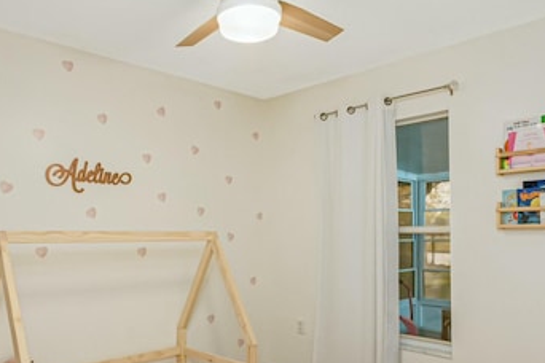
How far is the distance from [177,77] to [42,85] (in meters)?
1.04

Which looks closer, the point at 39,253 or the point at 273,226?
the point at 39,253

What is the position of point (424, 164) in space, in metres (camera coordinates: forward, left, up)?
(3.43, -1.01, 0.10)

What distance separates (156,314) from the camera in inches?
129

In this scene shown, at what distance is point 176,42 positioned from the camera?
118 inches

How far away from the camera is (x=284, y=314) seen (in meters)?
3.98

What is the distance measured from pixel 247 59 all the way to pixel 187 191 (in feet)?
3.38

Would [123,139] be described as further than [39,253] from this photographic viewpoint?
Yes

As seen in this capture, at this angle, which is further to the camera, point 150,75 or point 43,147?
point 150,75

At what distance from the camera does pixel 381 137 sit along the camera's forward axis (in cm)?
341

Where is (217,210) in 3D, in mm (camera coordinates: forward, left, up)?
(3807, 445, -241)

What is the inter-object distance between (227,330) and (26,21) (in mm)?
2539

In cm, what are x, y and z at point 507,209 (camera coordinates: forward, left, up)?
(285, -129, -17)

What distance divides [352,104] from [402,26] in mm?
829

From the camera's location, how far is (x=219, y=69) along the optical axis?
350 centimetres

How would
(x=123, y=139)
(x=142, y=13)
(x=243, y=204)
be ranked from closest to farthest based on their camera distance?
(x=142, y=13), (x=123, y=139), (x=243, y=204)

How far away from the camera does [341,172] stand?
12.0 feet

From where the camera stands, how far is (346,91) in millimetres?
3722

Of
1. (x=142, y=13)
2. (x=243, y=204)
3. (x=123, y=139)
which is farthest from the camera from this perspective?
(x=243, y=204)

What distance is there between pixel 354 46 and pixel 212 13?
988 millimetres

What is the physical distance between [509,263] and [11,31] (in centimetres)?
311

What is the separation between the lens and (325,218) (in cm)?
371

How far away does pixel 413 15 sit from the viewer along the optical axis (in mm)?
2778
